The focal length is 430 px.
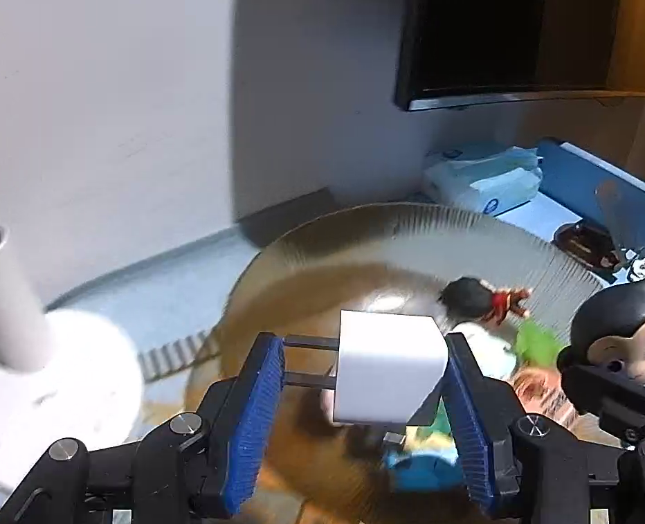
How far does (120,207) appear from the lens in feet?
1.031

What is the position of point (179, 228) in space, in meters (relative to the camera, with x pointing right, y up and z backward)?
(-0.126, 0.028, -0.358)

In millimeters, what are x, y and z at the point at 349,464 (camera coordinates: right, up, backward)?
(13, -116, -225)

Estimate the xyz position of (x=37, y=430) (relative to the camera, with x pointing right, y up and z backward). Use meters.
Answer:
(-0.189, -0.113, -0.218)

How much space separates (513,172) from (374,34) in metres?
0.237

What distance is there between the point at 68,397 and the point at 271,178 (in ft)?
0.836

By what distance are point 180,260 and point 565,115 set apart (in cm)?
65.0

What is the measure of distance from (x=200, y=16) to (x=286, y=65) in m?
0.087

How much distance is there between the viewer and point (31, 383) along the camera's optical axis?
0.244m

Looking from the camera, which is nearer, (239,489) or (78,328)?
(239,489)

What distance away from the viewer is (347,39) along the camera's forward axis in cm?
33.7

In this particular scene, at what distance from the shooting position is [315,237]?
0.315m

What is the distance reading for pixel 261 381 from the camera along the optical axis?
0.101 metres

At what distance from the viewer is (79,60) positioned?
0.761 feet

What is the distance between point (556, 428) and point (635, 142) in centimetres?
124.5

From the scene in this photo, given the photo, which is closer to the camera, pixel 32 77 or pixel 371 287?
pixel 32 77

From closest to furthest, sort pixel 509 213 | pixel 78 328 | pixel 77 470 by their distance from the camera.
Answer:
pixel 77 470 → pixel 78 328 → pixel 509 213

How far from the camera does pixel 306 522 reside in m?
0.213

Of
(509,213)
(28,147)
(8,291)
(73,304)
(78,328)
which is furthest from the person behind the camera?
(509,213)

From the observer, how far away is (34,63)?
214mm

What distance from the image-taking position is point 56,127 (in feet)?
0.816

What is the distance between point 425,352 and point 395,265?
25.2 cm

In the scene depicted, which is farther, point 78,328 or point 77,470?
point 78,328
